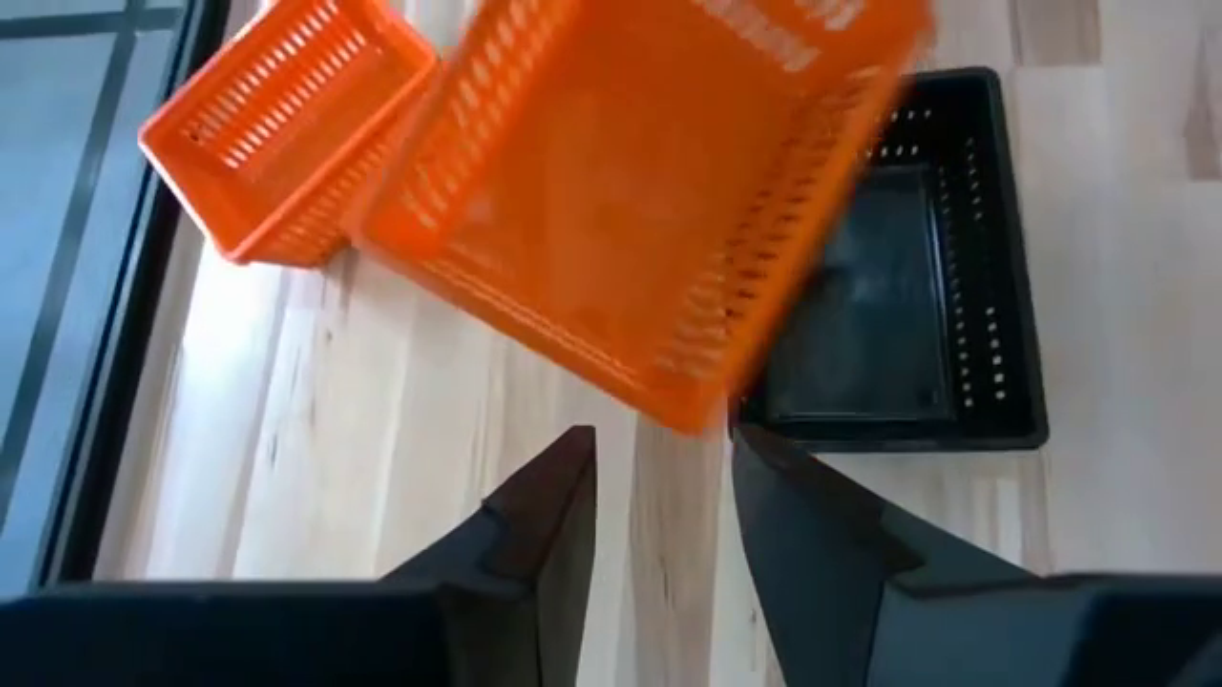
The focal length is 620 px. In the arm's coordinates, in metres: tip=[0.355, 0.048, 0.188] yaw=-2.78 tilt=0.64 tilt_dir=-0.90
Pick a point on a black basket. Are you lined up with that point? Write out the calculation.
Black basket: at (902, 373)
Going straight down, the gripper lands at: (730, 490)
Error right in the image ≈ 0.083 m
Error up in the image ≈ 0.054 m
Image right, in the arm's axes = (cos(yaw), sin(yaw)) = (cos(-2.78), sin(-2.78)) = (-0.935, -0.354)
Image up, in the arm's axes = (-sin(yaw), cos(yaw)) = (0.354, -0.935)
Move = error right × image right + error up × image up = 0.083 × (-0.935, -0.354) + 0.054 × (0.354, -0.935) = (-0.058, -0.080) m
New position = tip + move = (0.355, 0.048) + (-0.058, -0.080) = (0.297, -0.032) m
Length of the move = √((-0.058)² + (-0.080)²) = 0.099 m
Lined up (within 0.02 m)? 0.099 ≥ 0.02, so no
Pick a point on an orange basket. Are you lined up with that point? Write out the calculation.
Orange basket: at (270, 142)
Going straight down, the gripper lands at: (730, 490)
Error right in the image ≈ -0.280 m
Error up in the image ≈ 0.219 m
Image right, in the arm's axes = (cos(yaw), sin(yaw)) = (cos(-2.78), sin(-2.78)) = (-0.935, -0.354)
Image up, in the arm's axes = (-sin(yaw), cos(yaw)) = (0.354, -0.935)
Move = error right × image right + error up × image up = -0.280 × (-0.935, -0.354) + 0.219 × (0.354, -0.935) = (0.339, -0.106) m
New position = tip + move = (0.355, 0.048) + (0.339, -0.106) = (0.694, -0.058) m
Length of the move = √(0.339² + (-0.106)²) = 0.355 m
Lined up (within 0.02 m)? 0.355 ≥ 0.02, so no
